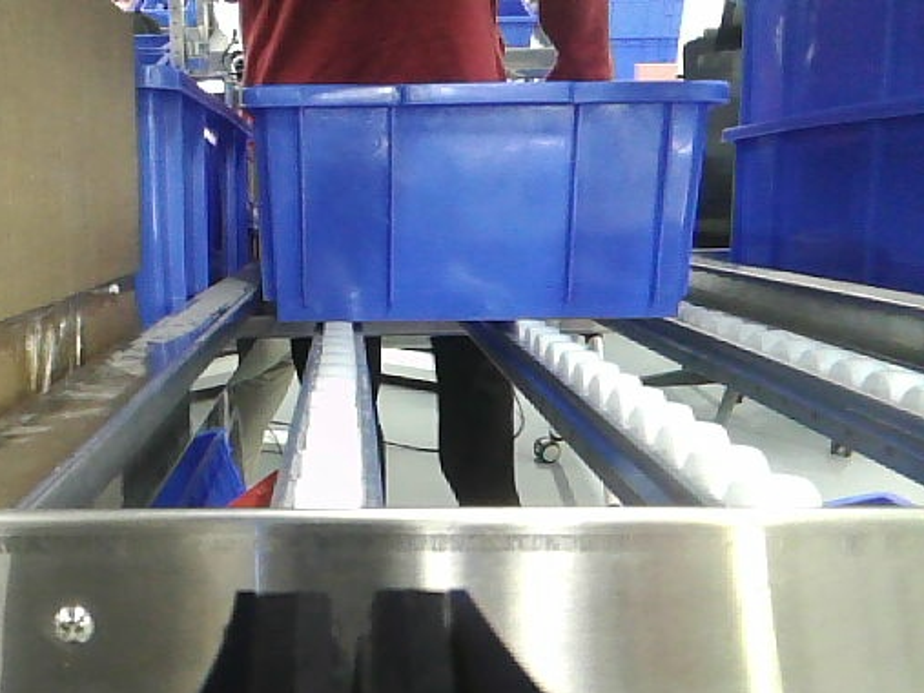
Query: Find the true width of the blue bin at column 480, row 192. Tell me briefly.
Result: It measures about 18.0 centimetres.
Query: Which lies at a shorter distance from the camera: the rail at column 635, row 639 or the blue bin at column 480, row 192? Tell me briefly.
Result: Should be the rail.
Query: What is the longest measurement of the blue bin at column 480, row 192? Tell me briefly.
Result: Looks like 34.2 centimetres.
Query: Between the rail at column 635, row 639 and the blue bin at column 480, row 192, what's the distance? Tell me briefly.
Result: ~54.3 centimetres
